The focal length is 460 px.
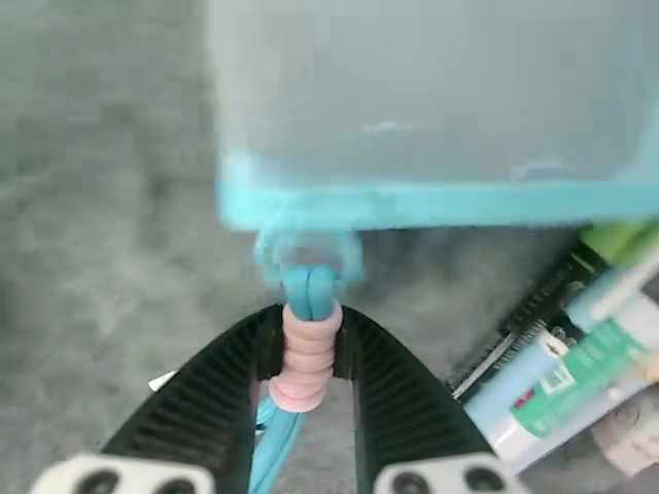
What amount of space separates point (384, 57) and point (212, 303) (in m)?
0.100

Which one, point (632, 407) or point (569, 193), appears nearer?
point (569, 193)

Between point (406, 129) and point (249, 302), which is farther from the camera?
point (249, 302)

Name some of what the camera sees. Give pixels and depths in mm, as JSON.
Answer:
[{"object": "glue stick", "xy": [577, 350], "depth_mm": 160}]

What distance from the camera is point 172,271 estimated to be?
0.526 feet

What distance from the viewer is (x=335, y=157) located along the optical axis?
14.5cm

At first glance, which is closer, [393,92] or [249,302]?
[393,92]

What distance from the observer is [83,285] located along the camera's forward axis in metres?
0.163

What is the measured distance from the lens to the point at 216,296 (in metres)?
0.165

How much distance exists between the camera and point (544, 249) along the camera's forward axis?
0.519 ft

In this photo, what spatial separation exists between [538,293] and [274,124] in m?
0.107

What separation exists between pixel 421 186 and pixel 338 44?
0.049 metres

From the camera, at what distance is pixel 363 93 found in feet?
0.449

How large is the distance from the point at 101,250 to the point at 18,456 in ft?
0.361

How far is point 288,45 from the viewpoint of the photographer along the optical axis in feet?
0.431

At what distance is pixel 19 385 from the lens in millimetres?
180

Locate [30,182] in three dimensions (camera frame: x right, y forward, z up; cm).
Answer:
(-9.8, 14.8, 2.1)

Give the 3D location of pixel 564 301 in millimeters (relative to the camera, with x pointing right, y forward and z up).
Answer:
(77, 159, -18)
